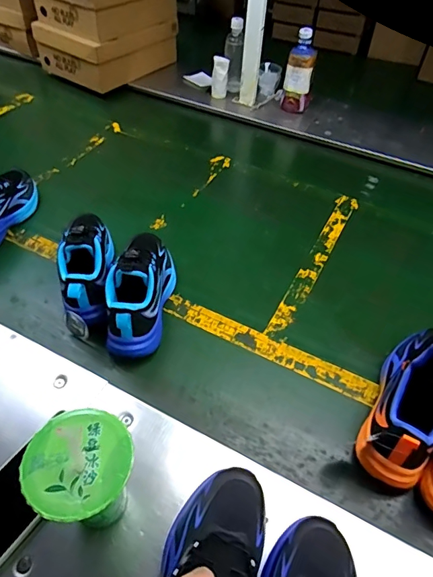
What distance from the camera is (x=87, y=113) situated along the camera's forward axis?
1154 millimetres

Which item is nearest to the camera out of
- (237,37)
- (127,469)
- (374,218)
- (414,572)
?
(127,469)

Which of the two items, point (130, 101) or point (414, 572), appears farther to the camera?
point (130, 101)

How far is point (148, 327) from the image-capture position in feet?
1.96

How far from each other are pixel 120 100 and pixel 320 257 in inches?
30.56

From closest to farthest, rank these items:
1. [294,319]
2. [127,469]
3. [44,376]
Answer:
[127,469] < [44,376] < [294,319]

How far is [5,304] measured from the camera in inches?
26.80

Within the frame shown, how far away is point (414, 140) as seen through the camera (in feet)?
3.38

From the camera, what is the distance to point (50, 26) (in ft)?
3.65

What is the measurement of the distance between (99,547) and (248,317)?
0.37 m

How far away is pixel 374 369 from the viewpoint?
2.050ft

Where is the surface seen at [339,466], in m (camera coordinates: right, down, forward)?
(0.154, 0.222, 0.528)

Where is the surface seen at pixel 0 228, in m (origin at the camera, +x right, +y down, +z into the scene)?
(-0.386, -0.108, 0.756)

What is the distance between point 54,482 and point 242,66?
104.8 centimetres

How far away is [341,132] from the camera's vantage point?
105.9cm

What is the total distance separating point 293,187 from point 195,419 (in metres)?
0.57

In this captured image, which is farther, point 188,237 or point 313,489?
point 188,237

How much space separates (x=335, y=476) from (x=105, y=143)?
2.862ft

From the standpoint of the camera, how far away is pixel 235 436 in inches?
21.56

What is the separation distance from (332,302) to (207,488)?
15.06 inches

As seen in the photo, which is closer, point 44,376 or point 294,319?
point 44,376

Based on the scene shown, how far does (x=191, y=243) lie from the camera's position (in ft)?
2.61

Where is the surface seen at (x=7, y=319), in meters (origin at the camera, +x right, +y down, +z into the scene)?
(-0.326, 0.049, 0.658)
